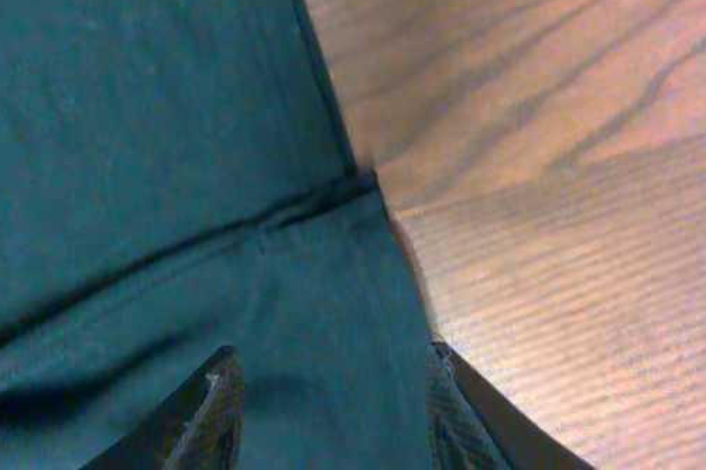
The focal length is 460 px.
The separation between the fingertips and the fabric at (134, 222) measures 12.5 centimeters.
